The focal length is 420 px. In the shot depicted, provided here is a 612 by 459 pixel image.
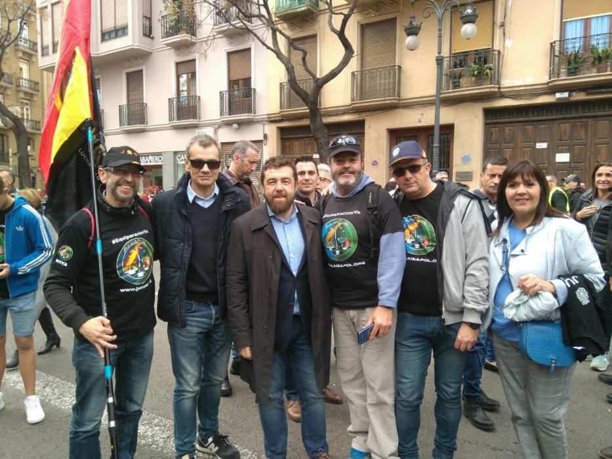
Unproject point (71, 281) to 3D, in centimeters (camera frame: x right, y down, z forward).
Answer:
(-134, 30, 237)

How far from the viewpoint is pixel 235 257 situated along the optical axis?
8.79 feet

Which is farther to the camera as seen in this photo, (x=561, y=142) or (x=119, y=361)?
(x=561, y=142)

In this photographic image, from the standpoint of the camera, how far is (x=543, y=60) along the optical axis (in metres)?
12.7

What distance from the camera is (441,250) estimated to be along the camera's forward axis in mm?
2578

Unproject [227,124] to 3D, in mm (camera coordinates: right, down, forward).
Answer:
(-3515, -4701, 18594)

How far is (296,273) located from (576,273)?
1.61 m

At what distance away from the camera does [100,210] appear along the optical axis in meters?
2.51

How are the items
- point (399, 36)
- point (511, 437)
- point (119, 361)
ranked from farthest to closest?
1. point (399, 36)
2. point (511, 437)
3. point (119, 361)

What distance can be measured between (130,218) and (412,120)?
44.2 ft

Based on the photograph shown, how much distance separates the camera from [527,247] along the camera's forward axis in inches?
94.4

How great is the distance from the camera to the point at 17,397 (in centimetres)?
389

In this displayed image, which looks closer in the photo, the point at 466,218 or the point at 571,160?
the point at 466,218

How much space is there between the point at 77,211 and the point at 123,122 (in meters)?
21.0

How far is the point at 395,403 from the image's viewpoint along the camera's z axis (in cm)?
273

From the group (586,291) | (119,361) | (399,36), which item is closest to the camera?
(586,291)

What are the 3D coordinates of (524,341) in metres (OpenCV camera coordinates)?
(1.20, 0.62, 2.29)

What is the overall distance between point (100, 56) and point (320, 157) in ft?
47.4

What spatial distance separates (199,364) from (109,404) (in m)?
0.68

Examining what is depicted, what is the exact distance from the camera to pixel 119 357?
2654mm

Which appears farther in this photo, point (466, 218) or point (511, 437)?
point (511, 437)

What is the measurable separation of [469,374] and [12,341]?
5513 mm

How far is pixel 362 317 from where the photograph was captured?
272 cm
